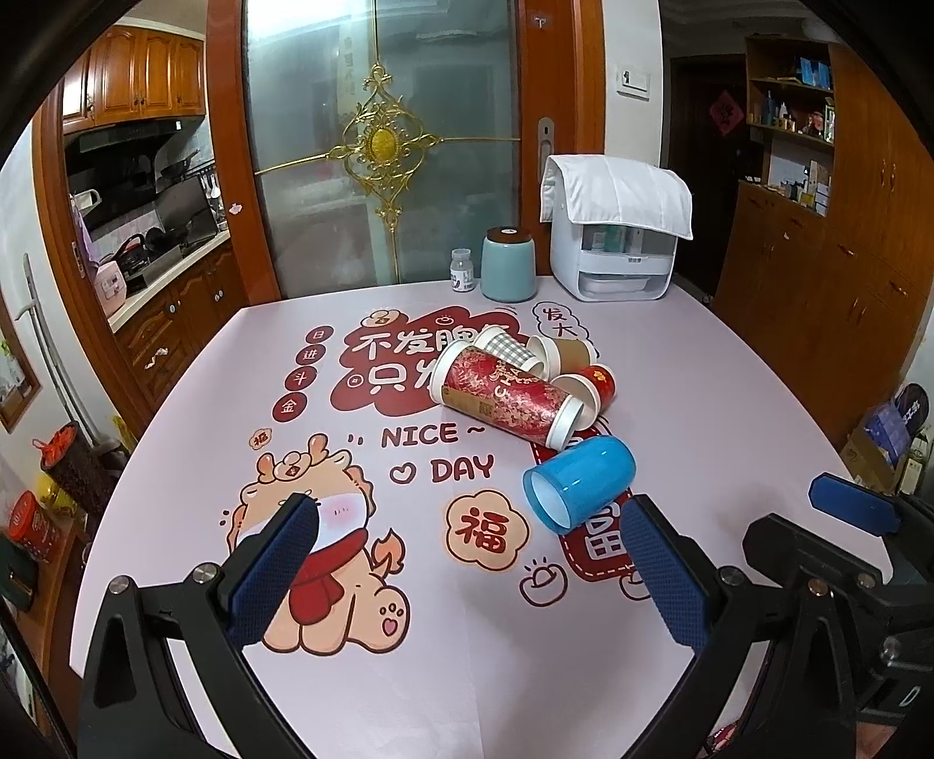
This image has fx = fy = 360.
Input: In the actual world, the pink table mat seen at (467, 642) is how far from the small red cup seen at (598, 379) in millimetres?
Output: 326 millimetres
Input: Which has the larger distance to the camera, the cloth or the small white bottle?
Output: The small white bottle
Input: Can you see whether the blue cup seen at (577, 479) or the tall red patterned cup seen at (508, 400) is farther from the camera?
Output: The tall red patterned cup
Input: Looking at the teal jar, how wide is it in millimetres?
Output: 109 millimetres
